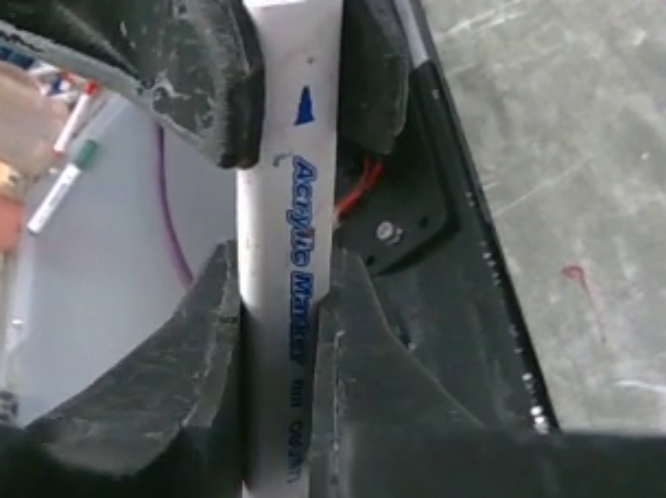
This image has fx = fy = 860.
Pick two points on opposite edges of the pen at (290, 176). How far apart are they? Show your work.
Real size: about 1.2 cm
Endpoints: (239, 174), (335, 178)
Size in the image = sqrt((335 - 239)^2 + (178 - 174)^2) = 96 px
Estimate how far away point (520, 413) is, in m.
0.369
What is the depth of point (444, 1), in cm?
51.7
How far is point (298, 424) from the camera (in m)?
0.121
